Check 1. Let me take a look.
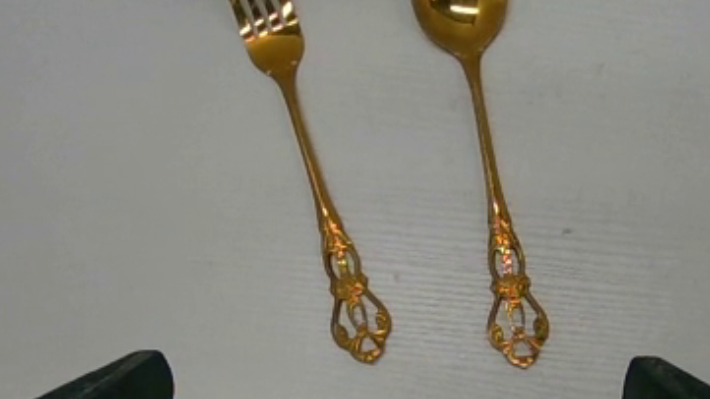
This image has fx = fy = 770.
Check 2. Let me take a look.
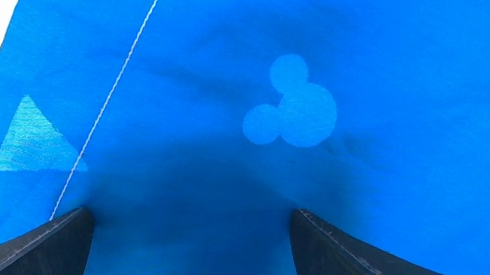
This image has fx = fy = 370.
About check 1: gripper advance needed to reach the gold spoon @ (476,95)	19.5 cm.
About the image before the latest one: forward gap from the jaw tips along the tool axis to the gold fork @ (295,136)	18.7 cm.
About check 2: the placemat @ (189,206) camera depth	14.5 cm.
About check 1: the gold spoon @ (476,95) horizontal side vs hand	Right.
